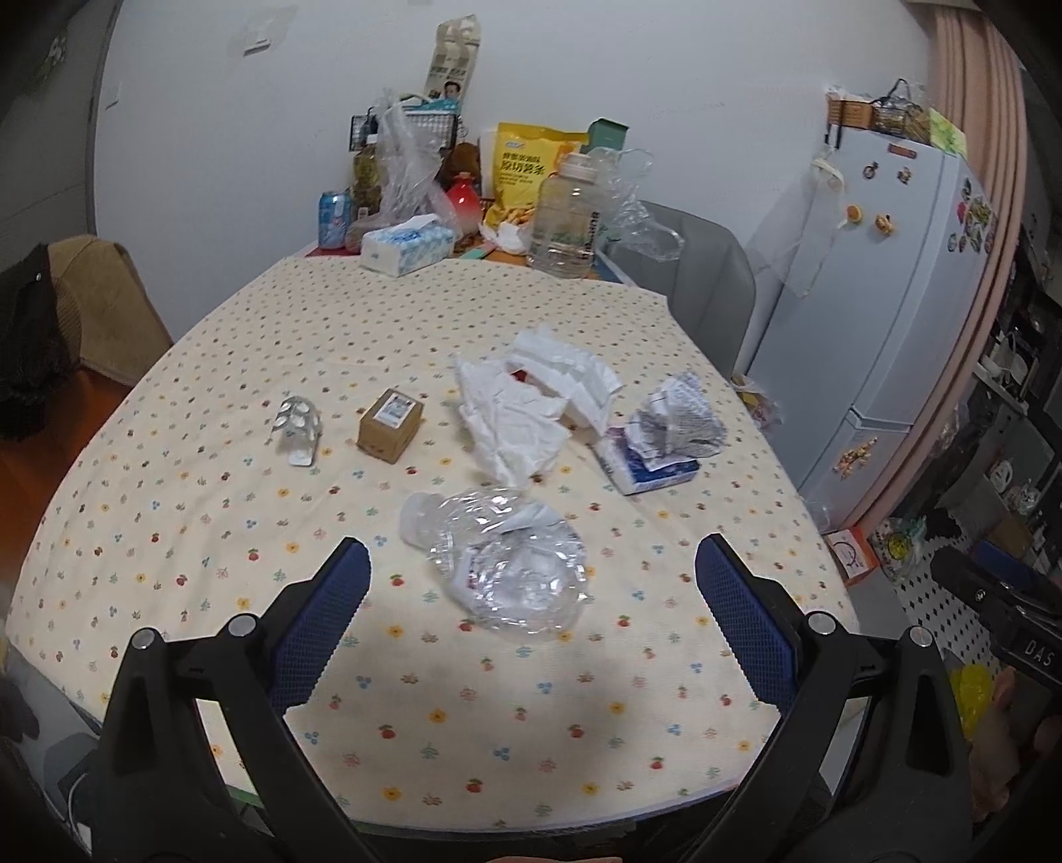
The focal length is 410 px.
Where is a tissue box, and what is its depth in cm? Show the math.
Position in the image: (621, 463)
Endpoints: (593, 449), (676, 484)
Span in pixels = √((676 - 593)² + (484 - 449)²) = 90 px
Real span ≈ 7.2 cm
Distance from the camera = focal length × real span / span in pixels = 410 × 7.2 / 90 = 32.8 cm
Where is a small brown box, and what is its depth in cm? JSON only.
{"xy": [389, 427], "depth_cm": 27.0}
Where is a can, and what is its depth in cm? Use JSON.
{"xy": [333, 208], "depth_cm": 61.7}
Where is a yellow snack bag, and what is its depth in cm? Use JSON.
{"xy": [529, 154], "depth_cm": 75.9}
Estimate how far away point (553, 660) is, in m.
0.189
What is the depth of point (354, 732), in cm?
13.7
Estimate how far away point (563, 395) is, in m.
0.309
